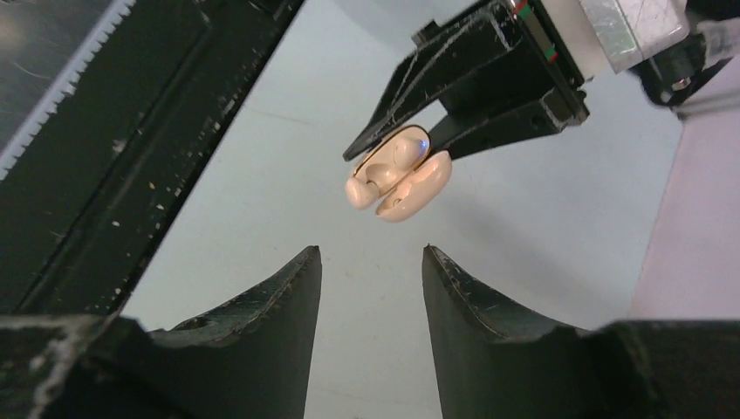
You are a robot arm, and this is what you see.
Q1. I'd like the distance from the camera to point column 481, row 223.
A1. 51.8 centimetres

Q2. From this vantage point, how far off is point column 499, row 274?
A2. 53.1 centimetres

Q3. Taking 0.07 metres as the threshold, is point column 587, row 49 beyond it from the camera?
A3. yes

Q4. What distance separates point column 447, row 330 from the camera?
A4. 10.1 centimetres

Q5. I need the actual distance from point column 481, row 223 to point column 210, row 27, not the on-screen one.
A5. 39.9 centimetres

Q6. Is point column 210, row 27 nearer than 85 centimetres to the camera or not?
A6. yes

